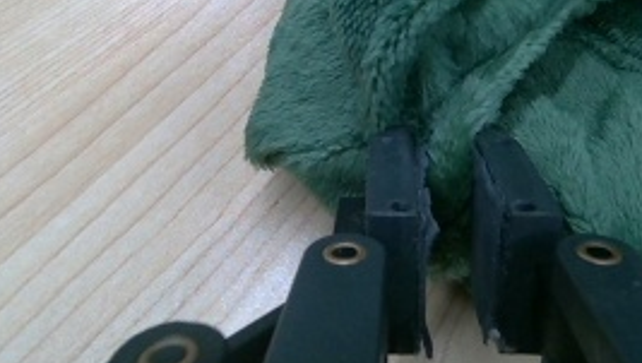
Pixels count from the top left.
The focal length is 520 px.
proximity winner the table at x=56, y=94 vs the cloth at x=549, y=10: The cloth
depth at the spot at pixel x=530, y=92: 4.2 in
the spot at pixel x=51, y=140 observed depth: 6.3 in
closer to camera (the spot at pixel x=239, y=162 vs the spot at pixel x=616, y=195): The spot at pixel x=616, y=195
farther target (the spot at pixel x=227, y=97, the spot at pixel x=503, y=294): The spot at pixel x=227, y=97
